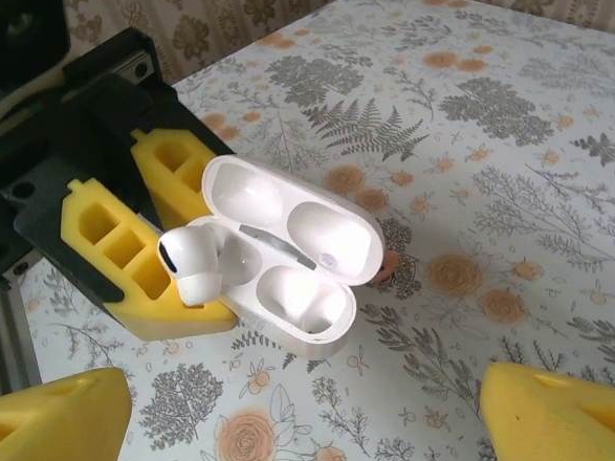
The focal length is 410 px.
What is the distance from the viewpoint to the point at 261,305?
0.121m

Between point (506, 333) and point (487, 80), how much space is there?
0.320 meters

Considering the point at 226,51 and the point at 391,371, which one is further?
the point at 226,51

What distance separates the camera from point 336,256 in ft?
0.392

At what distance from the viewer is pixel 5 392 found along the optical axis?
13.12 inches

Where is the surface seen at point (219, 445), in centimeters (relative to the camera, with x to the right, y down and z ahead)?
(-5.9, 14.4, 27.2)

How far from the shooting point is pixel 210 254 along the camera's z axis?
117 mm

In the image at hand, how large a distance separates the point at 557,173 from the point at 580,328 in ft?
0.506

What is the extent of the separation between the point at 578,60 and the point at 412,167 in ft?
0.834

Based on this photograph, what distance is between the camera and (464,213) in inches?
14.17

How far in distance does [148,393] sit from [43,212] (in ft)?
0.749

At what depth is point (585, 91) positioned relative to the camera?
0.433 meters

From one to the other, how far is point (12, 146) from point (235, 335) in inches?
9.05

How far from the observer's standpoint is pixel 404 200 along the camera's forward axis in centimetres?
38.1

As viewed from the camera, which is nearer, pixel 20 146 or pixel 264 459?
pixel 20 146

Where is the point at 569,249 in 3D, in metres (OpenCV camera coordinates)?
(0.203, 0.015, 0.318)

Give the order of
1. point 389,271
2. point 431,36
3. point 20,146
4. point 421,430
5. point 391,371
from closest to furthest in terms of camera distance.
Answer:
point 20,146 → point 421,430 → point 391,371 → point 389,271 → point 431,36

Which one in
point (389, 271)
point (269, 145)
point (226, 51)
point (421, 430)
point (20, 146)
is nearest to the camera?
point (20, 146)

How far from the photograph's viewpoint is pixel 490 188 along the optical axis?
372mm

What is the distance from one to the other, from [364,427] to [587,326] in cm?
16.7

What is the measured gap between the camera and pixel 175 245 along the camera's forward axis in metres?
0.113

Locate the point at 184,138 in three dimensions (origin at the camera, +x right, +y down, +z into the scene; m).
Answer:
(-0.046, -0.034, 0.152)

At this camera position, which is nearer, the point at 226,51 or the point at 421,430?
the point at 421,430
